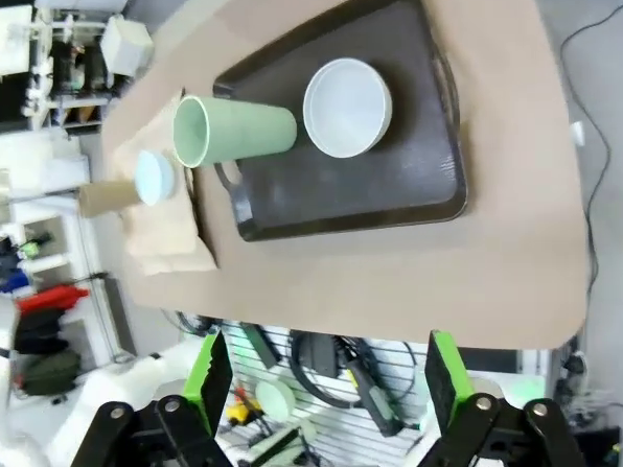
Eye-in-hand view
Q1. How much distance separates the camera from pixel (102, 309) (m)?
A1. 4.143 meters

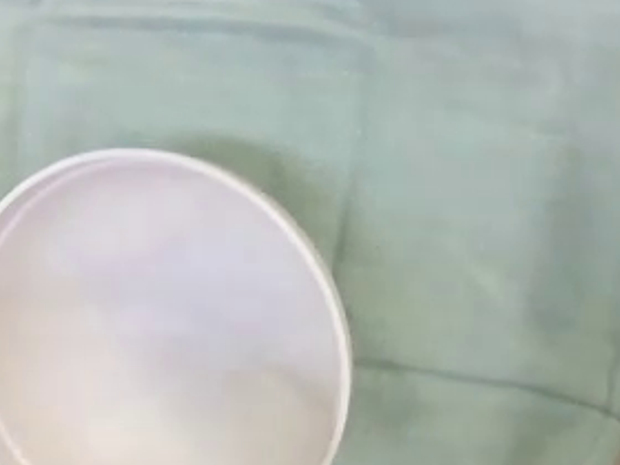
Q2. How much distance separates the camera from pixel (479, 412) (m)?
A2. 0.240 meters

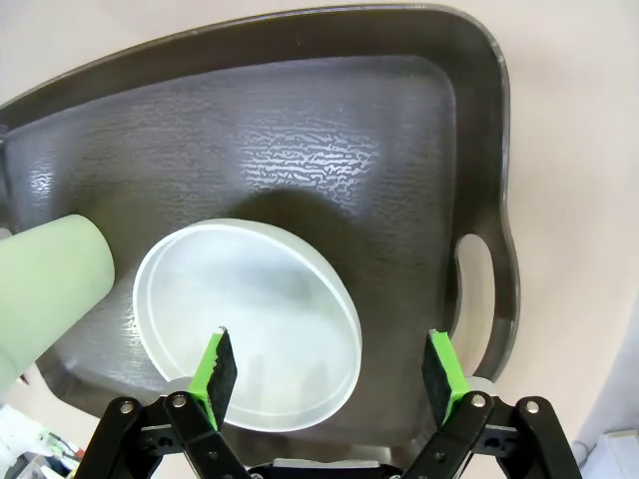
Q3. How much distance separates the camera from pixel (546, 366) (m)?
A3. 0.197 meters

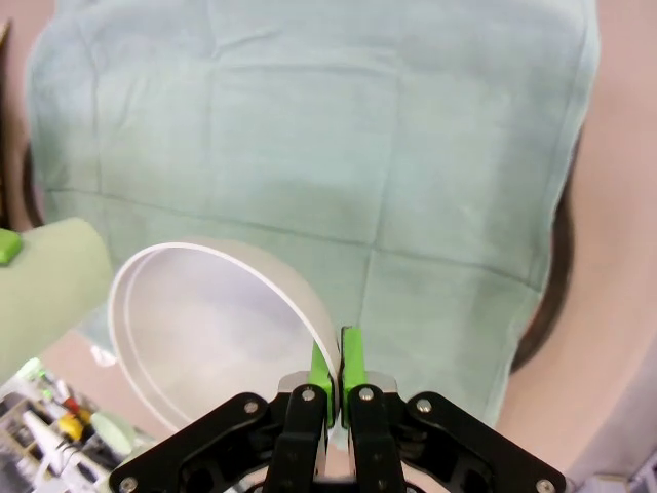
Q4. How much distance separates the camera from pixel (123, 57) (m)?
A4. 0.214 meters

